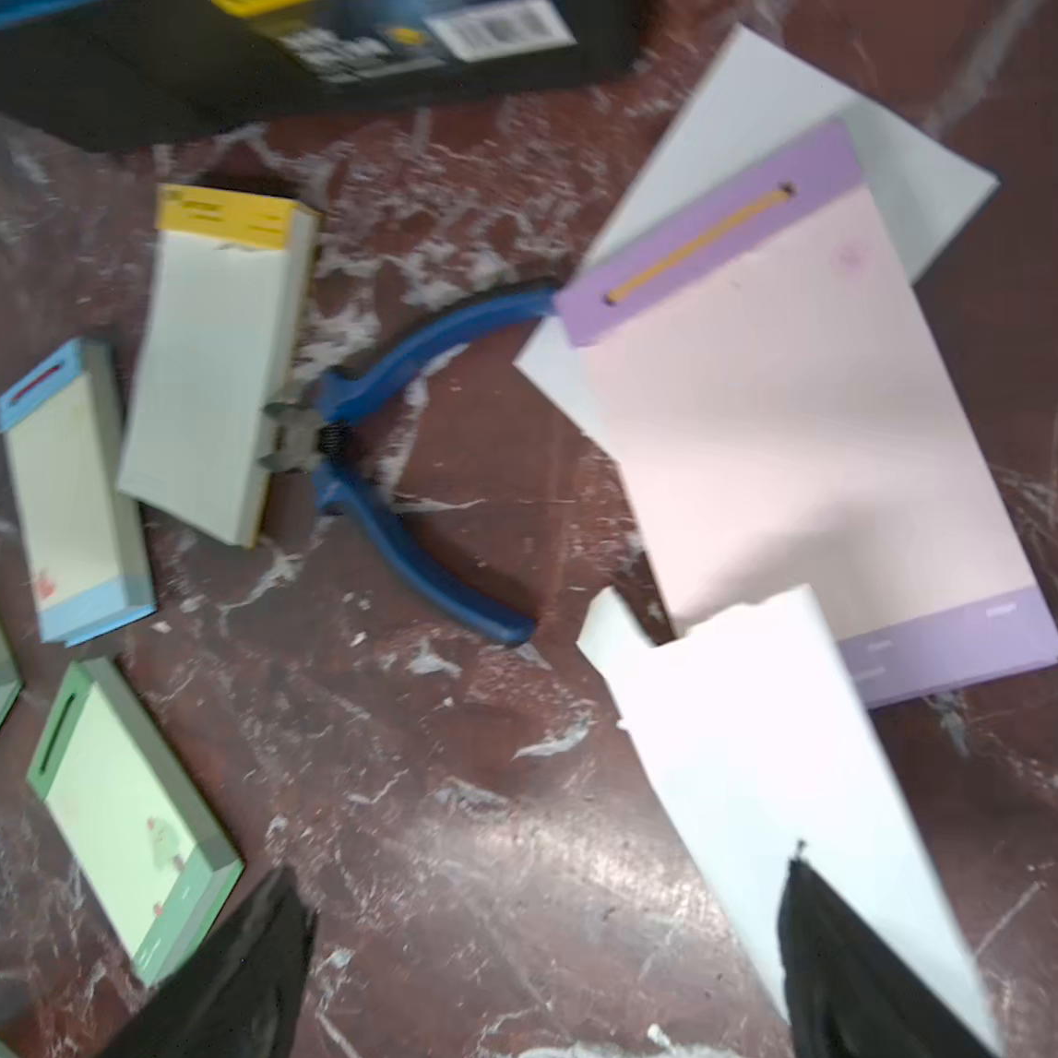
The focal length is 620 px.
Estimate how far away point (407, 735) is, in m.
0.27
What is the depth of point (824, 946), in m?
0.08
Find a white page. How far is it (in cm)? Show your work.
Pixel: (744, 716)
Edge pixels: (702, 872), (893, 777)
Size in pixels = √((893 - 702)² + (872 - 777)²) = 213 px
True size ≈ 6.4 cm
Depth = focal length · true size / size in pixels = 620 · 6.4 / 213 = 18.6 cm
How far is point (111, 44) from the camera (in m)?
0.23
